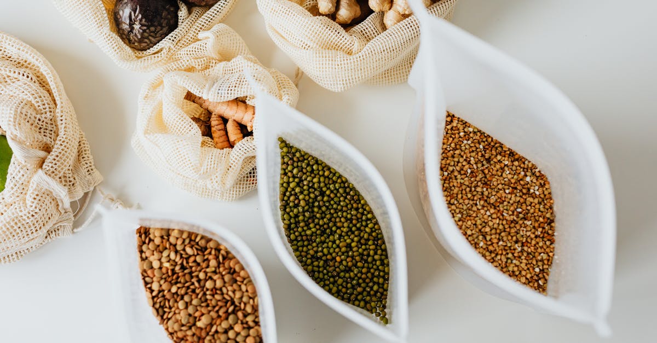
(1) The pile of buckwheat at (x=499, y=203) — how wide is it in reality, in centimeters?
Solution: 6.4cm.
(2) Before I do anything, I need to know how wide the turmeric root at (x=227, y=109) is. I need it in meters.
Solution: 0.013m.
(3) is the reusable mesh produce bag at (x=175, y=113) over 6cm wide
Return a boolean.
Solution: True
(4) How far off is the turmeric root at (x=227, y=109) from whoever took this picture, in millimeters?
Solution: 415mm.
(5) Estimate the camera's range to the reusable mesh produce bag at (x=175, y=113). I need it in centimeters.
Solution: 40.5cm.
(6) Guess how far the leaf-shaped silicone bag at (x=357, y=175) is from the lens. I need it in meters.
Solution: 0.395m.
